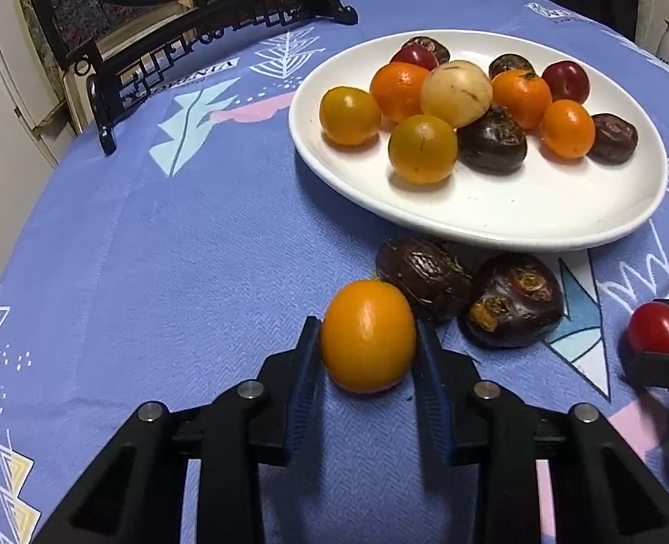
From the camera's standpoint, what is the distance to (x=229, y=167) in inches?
9.06

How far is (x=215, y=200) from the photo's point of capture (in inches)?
8.39

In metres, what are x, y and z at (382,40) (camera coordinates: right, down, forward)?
(0.038, -0.201, 0.242)

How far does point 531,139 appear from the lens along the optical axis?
18.0 centimetres

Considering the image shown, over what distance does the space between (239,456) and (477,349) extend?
105 mm

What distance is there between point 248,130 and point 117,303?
16.6 cm

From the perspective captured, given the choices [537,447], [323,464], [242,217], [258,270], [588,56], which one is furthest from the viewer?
[588,56]

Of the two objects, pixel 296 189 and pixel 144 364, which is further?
pixel 296 189

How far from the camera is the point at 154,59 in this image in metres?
0.331

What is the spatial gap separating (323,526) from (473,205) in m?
0.164

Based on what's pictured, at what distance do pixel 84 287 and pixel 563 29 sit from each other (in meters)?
0.610

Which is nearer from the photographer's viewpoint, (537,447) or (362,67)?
(537,447)

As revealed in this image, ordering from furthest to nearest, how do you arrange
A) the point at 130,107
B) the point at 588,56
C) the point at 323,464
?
the point at 130,107, the point at 588,56, the point at 323,464

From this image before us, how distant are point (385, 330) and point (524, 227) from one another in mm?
97

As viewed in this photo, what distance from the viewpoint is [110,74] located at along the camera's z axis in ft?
0.997

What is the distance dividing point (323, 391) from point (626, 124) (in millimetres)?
242

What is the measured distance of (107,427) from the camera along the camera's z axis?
5.37 inches

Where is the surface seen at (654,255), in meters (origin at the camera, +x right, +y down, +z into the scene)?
(0.179, -0.005, 0.125)

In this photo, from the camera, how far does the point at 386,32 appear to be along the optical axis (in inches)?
13.60

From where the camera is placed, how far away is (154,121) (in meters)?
0.318

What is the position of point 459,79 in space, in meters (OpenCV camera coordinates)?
(0.061, -0.097, 0.141)

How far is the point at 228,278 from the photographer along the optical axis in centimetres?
17.5

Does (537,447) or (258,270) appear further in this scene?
(258,270)
